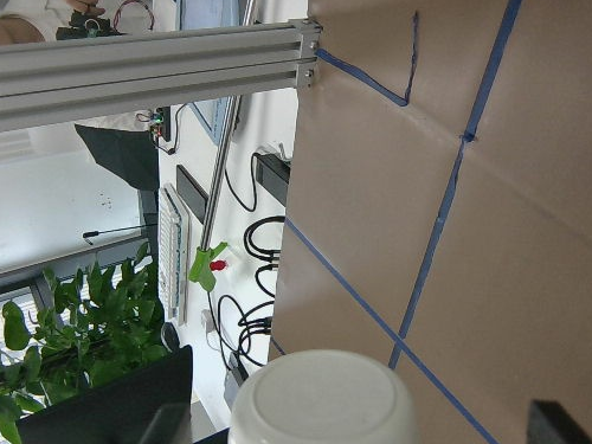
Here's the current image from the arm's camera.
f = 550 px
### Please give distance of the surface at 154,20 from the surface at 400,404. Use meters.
Approx. 1.157 meters.

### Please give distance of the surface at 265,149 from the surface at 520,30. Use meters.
Approx. 0.558 meters.

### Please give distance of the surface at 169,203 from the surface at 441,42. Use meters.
Approx. 0.982 meters.

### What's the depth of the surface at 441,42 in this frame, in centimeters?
Approx. 43.8 centimeters.

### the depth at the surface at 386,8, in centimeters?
Approx. 47.9 centimeters.

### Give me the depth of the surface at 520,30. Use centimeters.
Approx. 37.7 centimeters.

